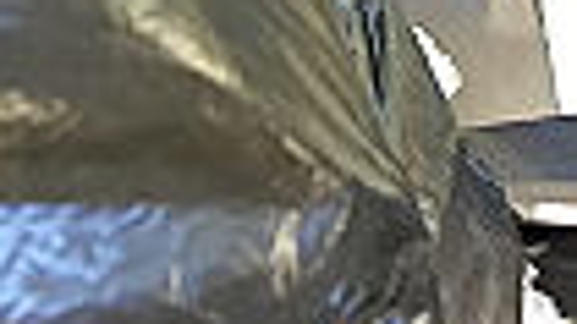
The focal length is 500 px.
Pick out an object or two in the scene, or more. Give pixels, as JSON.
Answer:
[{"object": "trash bag", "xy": [118, 112]}]

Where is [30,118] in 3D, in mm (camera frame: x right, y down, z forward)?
(-59, -10, 109)

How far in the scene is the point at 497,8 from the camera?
581mm

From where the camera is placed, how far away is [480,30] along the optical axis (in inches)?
22.46

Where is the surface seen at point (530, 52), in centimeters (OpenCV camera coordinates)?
(27.6, -12.8, 60.0)

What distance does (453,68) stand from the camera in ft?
1.798

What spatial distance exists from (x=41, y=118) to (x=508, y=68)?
0.574 metres

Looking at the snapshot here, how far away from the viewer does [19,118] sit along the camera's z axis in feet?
0.352

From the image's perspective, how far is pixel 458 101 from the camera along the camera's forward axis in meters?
0.557

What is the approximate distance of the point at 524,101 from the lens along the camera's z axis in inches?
23.45

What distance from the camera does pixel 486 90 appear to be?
0.574 meters

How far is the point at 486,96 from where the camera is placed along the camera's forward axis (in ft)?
1.884
